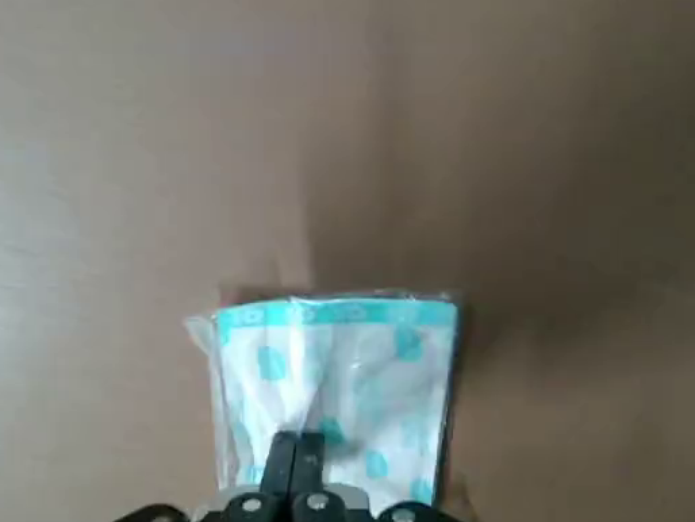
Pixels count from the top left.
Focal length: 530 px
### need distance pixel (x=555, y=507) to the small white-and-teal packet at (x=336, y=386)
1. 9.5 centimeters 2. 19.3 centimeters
1. 9.5 centimeters

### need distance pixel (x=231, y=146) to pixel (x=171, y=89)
1.8 centimeters

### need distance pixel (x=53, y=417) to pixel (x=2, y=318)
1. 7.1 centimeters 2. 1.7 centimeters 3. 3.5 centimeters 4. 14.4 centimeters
3. 3.5 centimeters

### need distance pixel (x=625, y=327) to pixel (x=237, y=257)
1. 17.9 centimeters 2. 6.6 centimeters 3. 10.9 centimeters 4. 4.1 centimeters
3. 10.9 centimeters

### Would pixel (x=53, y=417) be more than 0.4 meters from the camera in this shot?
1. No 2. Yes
1. No

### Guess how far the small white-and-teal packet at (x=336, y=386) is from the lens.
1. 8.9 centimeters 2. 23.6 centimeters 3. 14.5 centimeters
3. 14.5 centimeters

